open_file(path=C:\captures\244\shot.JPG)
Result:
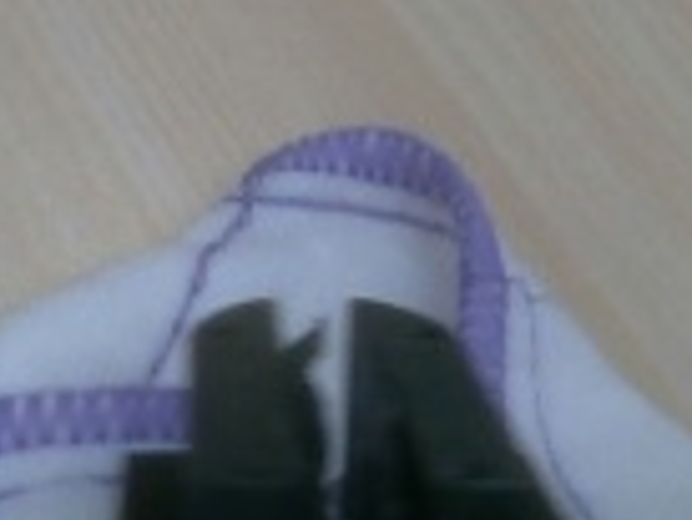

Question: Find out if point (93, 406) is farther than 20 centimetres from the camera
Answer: No.

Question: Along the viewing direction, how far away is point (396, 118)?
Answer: 16.7 centimetres.

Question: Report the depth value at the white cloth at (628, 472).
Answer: 12.8 centimetres.

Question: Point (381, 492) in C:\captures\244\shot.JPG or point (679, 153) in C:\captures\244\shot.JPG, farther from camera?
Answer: Point (679, 153) in C:\captures\244\shot.JPG.

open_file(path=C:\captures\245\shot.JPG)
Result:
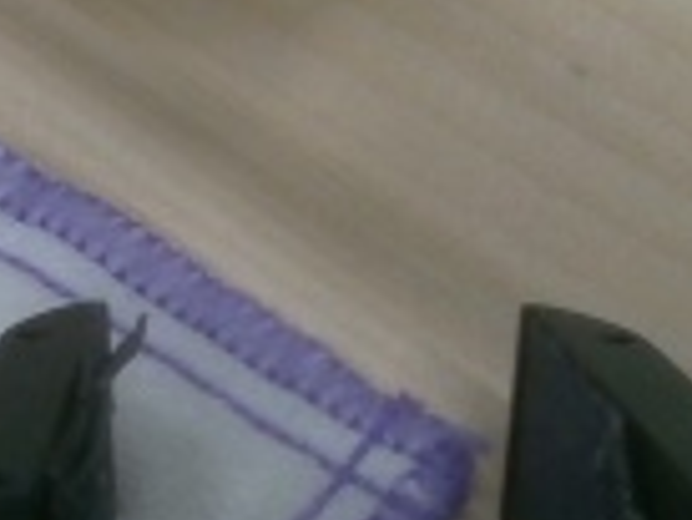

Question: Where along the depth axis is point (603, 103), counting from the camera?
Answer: 13.4 centimetres.

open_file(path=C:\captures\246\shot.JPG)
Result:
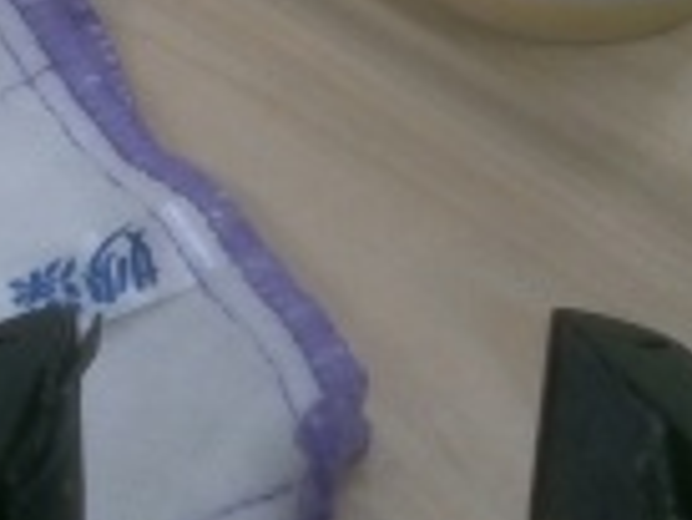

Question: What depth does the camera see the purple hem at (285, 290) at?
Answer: 15.6 centimetres.

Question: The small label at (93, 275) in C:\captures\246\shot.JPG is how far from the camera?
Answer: 15.8 centimetres.

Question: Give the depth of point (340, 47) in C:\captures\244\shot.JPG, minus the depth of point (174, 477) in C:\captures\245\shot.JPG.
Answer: 6.3 centimetres.

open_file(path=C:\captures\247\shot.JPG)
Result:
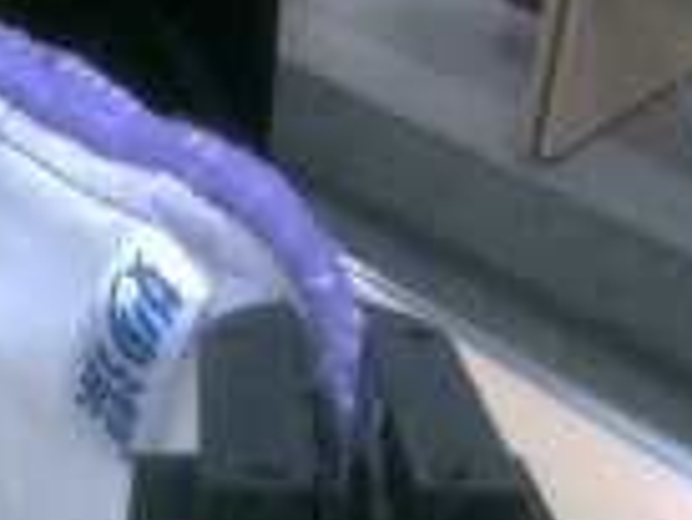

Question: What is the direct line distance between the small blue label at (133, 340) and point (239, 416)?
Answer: 3.7 centimetres.

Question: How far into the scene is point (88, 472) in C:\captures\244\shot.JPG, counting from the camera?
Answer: 10.5 centimetres.

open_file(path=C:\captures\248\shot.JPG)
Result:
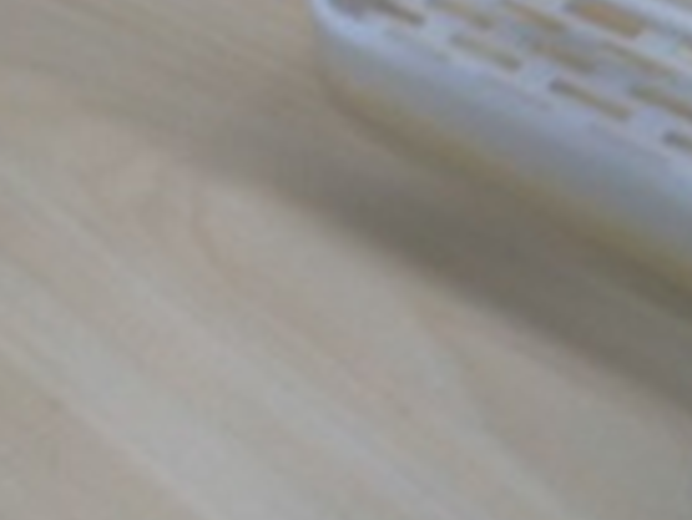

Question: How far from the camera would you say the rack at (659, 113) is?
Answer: 26.8 centimetres.

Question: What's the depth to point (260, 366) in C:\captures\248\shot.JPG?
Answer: 24.5 centimetres.

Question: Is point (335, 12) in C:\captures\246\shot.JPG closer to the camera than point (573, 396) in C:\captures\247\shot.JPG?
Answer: Yes.

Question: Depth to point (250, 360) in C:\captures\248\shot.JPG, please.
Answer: 24.6 centimetres.

